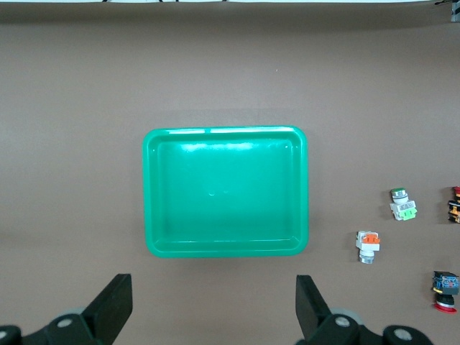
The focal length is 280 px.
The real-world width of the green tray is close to 329 mm.
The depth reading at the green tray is 590 mm.
